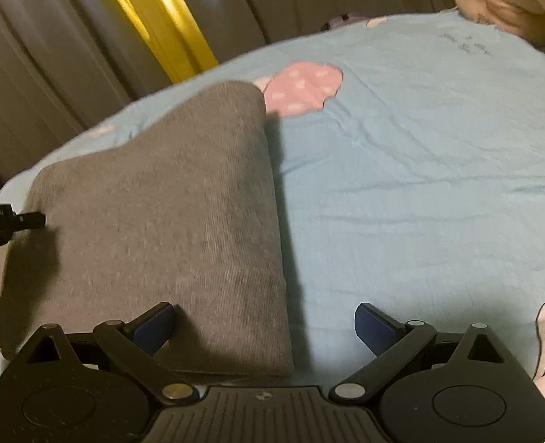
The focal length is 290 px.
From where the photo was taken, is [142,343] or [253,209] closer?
[142,343]

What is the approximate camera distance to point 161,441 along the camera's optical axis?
3.8 cm

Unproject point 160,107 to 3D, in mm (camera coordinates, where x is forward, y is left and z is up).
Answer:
(437, 183, 192)

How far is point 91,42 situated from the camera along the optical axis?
0.86 m

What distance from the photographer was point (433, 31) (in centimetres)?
32.0

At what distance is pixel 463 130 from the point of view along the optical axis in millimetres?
200

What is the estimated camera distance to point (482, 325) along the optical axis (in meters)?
0.08

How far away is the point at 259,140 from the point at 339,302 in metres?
0.12

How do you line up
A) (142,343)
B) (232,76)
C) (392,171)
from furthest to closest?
(232,76) > (392,171) > (142,343)

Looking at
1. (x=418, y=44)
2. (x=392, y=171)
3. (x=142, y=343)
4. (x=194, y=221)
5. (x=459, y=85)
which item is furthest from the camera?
(x=418, y=44)

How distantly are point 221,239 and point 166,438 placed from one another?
10.7cm

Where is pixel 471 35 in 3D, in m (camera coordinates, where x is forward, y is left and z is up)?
(0.282, -0.285, 0.270)

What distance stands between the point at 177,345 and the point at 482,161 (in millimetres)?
234

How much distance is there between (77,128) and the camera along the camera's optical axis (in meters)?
1.11

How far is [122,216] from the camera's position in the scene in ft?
0.59

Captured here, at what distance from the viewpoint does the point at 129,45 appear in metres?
0.94

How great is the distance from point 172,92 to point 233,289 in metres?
0.46

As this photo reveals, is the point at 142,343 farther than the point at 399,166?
No

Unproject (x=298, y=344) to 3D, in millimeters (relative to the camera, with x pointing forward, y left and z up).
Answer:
(152, -15, -68)

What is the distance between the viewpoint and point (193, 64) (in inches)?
40.79

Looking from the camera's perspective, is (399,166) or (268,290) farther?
(399,166)

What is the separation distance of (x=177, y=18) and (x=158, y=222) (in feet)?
3.57

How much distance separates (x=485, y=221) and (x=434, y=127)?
10.1cm
